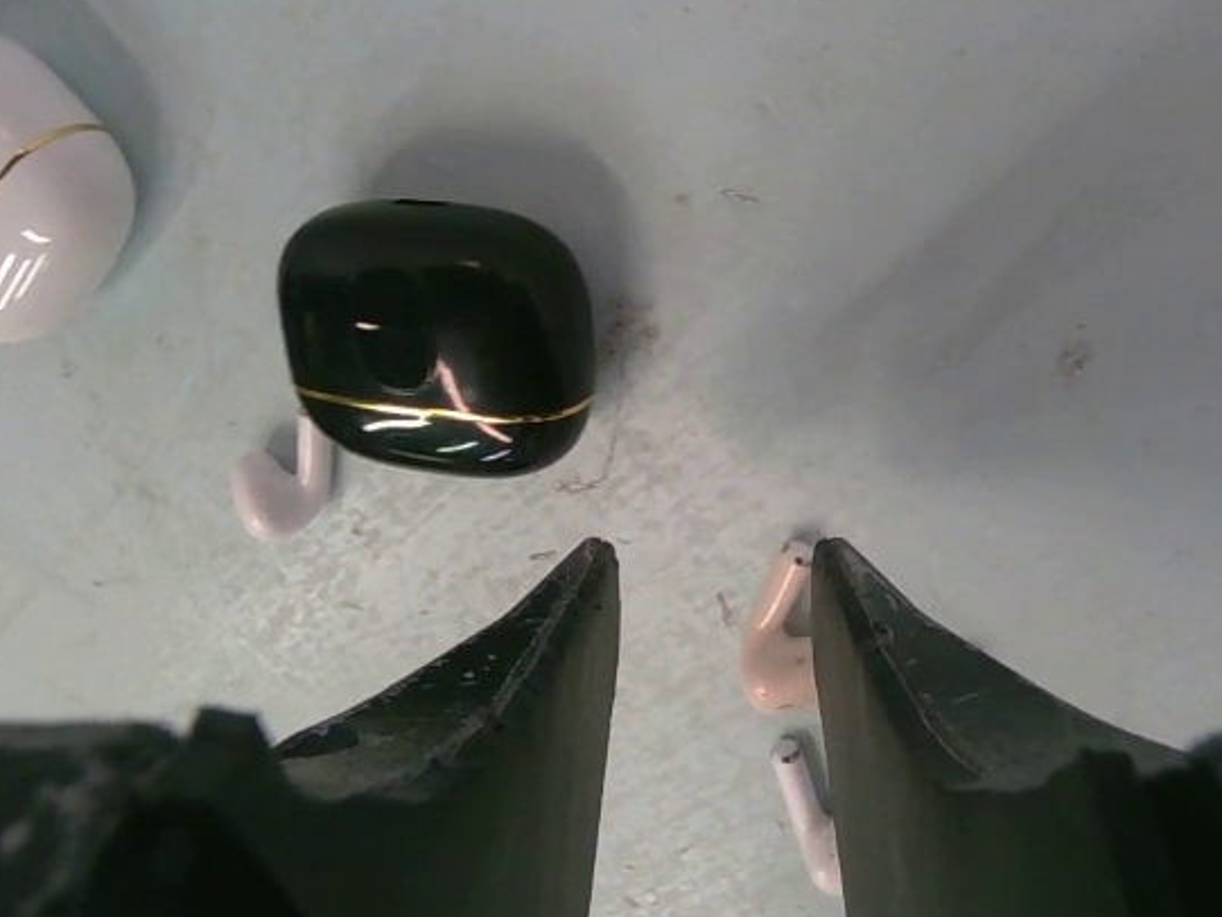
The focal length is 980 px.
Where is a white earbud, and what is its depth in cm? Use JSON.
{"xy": [807, 811], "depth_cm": 19.1}
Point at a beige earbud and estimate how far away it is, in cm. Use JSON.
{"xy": [775, 629], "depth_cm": 18.0}
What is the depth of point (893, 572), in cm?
16.9
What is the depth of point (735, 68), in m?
0.141
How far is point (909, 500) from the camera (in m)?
0.162
